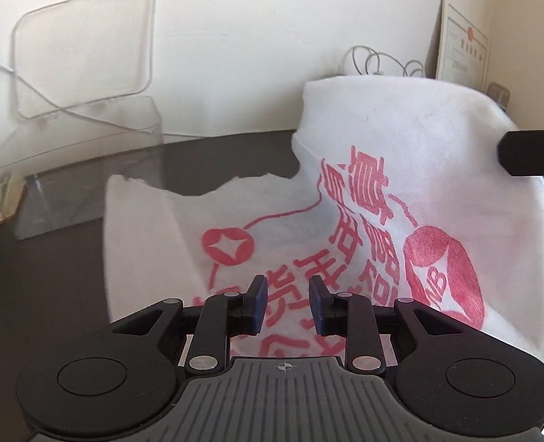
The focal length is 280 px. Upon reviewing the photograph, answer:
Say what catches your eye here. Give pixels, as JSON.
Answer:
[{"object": "white shopping bag", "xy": [412, 164]}]

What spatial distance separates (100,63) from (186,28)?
0.498 feet

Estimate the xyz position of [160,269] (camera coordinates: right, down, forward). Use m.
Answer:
(-0.111, 0.047, 0.260)

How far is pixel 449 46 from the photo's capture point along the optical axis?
0.637m

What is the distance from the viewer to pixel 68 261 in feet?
0.809

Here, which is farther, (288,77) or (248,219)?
(288,77)

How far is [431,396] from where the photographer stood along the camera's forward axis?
0.144 ft

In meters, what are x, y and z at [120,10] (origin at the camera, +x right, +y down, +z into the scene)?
(-0.241, -0.319, 0.293)

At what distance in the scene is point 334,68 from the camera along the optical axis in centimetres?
54.8

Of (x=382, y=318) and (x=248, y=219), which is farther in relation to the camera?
(x=248, y=219)

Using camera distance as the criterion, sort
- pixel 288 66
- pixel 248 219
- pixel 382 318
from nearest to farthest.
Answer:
pixel 382 318 → pixel 248 219 → pixel 288 66

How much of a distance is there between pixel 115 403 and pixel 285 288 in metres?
0.219

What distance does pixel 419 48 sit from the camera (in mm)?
614

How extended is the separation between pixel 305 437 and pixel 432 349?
0.042 m

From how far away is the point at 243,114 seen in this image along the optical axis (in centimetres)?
52.7

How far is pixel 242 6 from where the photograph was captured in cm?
38.3

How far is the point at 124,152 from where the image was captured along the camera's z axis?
0.418 metres

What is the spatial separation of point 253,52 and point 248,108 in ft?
0.375
